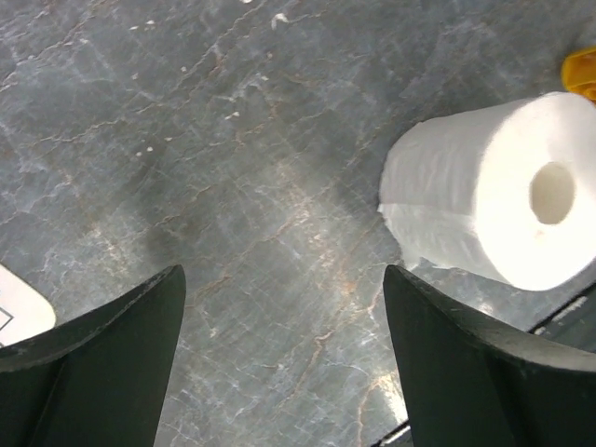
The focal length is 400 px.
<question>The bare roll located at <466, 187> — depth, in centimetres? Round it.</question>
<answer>The camera is 22cm from the bare roll located at <466, 187>.</answer>
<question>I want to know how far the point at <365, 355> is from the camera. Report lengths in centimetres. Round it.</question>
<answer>Approximately 32cm.</answer>
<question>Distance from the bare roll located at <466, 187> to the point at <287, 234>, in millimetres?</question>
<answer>Roughly 125mm in a straight line.</answer>
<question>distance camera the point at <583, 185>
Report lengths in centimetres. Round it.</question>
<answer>Looks like 24cm.</answer>
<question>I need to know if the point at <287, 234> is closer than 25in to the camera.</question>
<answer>Yes</answer>
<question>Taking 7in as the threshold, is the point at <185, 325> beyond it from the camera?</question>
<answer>Yes</answer>
